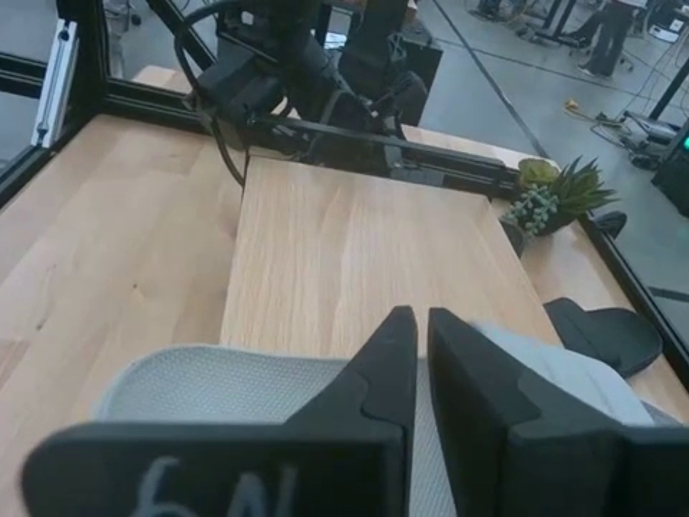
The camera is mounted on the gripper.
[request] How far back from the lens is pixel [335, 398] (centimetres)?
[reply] 6.5 centimetres
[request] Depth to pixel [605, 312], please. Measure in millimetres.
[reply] 504 millimetres
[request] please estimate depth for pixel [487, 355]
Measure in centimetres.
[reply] 7.9 centimetres
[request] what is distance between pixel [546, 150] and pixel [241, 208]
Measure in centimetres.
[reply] 343.6 centimetres
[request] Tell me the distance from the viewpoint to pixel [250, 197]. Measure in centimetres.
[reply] 31.6 centimetres
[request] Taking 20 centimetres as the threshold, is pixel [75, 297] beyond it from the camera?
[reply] yep
